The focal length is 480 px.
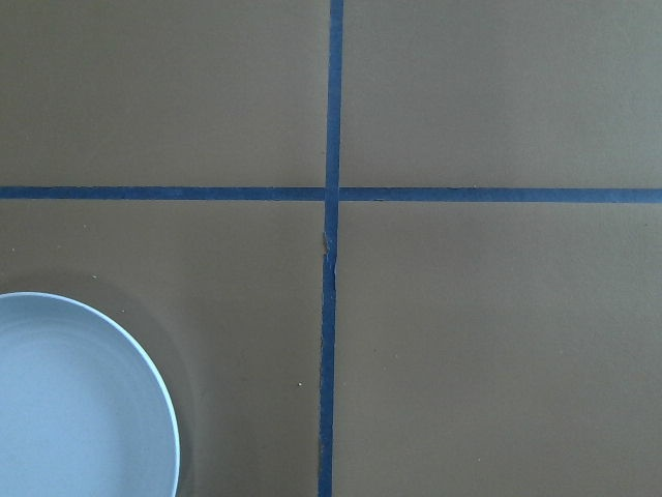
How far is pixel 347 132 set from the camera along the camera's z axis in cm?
36.2

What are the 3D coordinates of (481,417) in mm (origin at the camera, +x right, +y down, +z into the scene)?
(107, 123, 344)

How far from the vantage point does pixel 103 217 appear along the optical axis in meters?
0.37

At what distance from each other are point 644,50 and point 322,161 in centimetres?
25.0

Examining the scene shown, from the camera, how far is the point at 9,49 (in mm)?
387

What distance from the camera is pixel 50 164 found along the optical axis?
37.9 centimetres

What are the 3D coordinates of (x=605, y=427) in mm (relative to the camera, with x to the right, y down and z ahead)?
(194, 128, 338)

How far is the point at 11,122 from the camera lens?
0.38 m

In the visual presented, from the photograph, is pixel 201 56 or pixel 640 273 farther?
pixel 201 56

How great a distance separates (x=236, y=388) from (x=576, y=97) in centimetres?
33.1

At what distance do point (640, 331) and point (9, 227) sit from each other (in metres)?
0.48

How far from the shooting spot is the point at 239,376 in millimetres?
359

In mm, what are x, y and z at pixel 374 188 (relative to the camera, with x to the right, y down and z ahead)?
(32, -43, 358)

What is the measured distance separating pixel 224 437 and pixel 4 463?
173 millimetres

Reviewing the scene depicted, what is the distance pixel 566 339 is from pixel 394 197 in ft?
0.52

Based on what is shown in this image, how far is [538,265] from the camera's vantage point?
13.65 inches

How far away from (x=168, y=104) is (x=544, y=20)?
292 millimetres

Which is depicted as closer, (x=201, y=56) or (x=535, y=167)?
(x=535, y=167)

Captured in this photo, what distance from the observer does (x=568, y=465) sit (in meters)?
0.34

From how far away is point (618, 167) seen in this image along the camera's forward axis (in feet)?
1.14
